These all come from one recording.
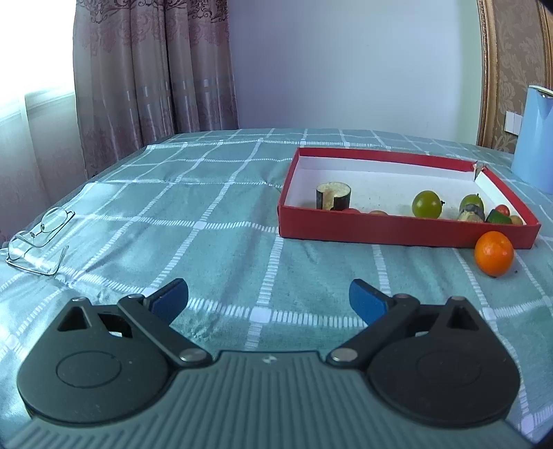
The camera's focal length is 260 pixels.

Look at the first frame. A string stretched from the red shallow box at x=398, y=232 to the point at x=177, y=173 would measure 348 millimetres.
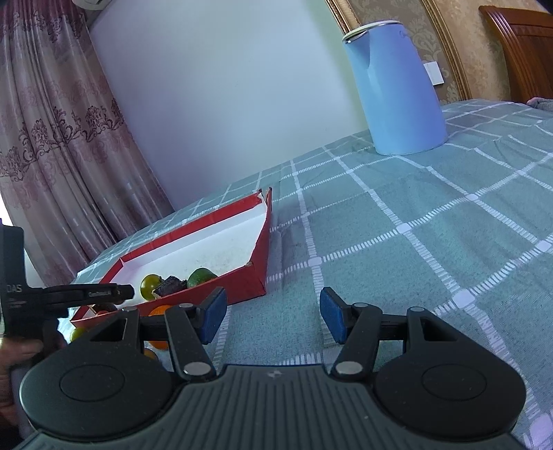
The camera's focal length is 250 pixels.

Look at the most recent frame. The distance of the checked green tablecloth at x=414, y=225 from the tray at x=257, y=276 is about 155 millimetres.
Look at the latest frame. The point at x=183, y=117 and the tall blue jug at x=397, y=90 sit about 1118 millimetres from each other.
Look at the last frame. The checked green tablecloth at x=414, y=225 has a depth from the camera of 219 millimetres.
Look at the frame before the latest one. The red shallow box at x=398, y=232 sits 212 millimetres from the camera.
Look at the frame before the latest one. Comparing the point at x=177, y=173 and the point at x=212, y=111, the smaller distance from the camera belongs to the point at x=177, y=173.
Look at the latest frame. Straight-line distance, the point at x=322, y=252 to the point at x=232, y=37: 1129 millimetres.
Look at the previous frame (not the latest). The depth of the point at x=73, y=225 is 280 millimetres.
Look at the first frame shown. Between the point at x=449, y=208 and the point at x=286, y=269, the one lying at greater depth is the point at x=449, y=208.
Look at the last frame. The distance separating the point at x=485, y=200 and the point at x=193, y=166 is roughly 1314 millimetres.
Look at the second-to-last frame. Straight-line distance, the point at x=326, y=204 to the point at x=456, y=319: 177 millimetres.
